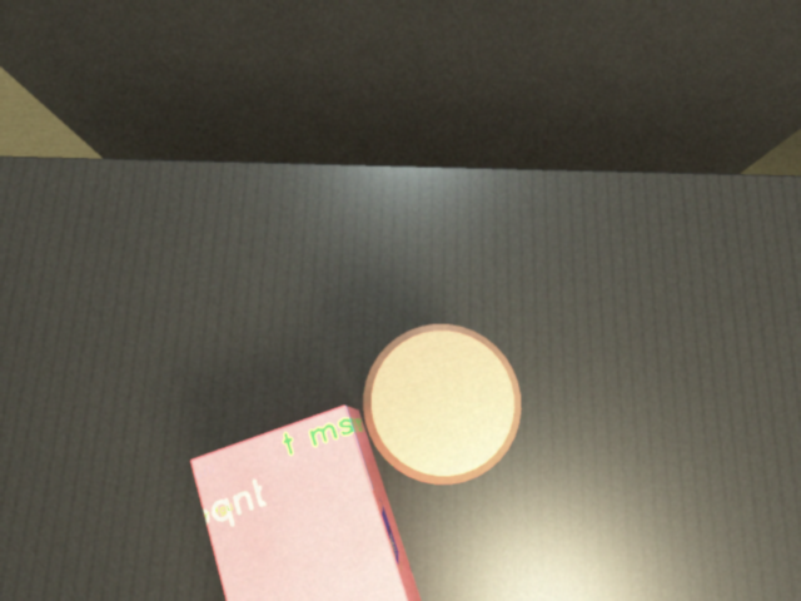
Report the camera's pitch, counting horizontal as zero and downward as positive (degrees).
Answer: 77°.
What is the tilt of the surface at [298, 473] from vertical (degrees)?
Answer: 90°.
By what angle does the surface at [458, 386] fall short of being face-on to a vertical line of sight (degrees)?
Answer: 0°.
